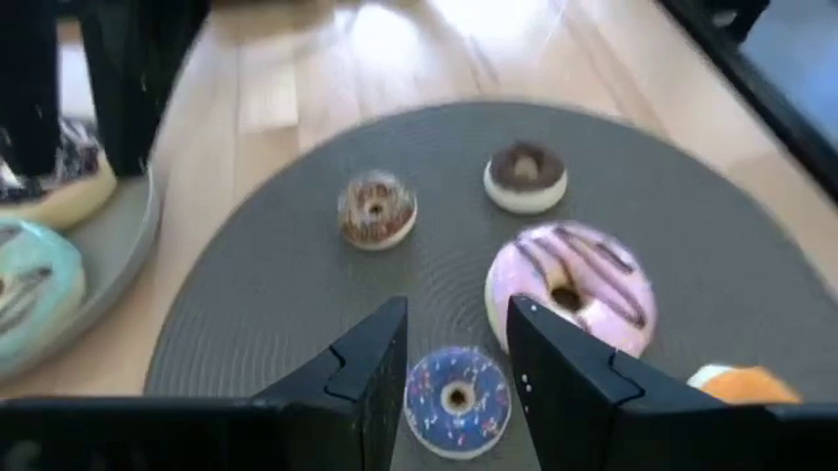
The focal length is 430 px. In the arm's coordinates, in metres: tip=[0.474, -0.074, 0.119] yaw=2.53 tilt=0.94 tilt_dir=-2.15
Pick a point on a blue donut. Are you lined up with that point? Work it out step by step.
Blue donut: at (457, 398)
Spot straight below the gripper: (456, 403)
Gap right in the picture ~ 0.000 m
Gap up in the picture ~ 0.001 m
Picture right, in the arm's axes = (cos(yaw), sin(yaw)) = (cos(2.53), sin(2.53)) = (-0.819, 0.574)
Picture up, in the arm's axes = (-sin(yaw), cos(yaw)) = (-0.574, -0.819)
Move = gap right * picture right + gap up * picture up = 0.000 * (-0.819, 0.574) + 0.001 * (-0.574, -0.819) = (-0.001, -0.001) m
Goal = tip + move = (0.474, -0.074) + (-0.001, -0.001) = (0.473, -0.075) m
Distance to move = sqrt((-0.001)**2 + (-0.001)**2) = 0.001 m
Lined up (within 0.02 m)? 0.001 < 0.02, so yes
